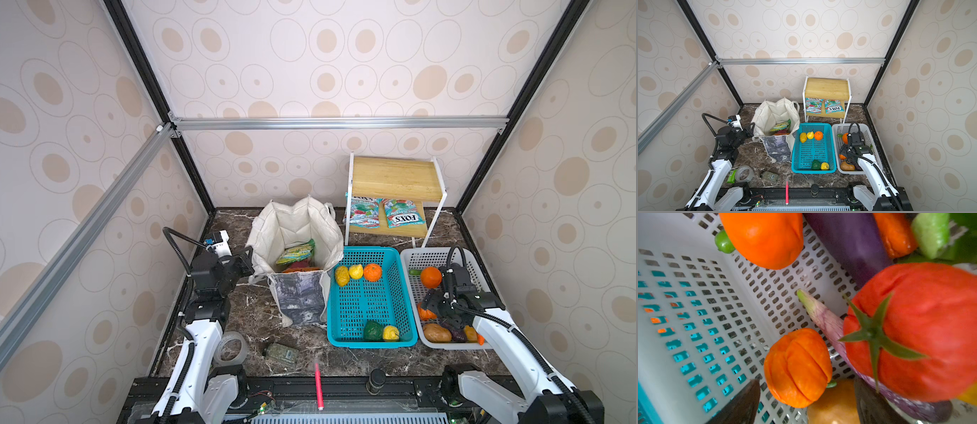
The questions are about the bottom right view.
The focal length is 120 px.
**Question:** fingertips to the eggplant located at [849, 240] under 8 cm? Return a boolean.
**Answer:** false

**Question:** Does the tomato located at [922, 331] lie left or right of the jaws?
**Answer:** right

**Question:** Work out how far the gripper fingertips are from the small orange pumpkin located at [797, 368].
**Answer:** 0.6 in

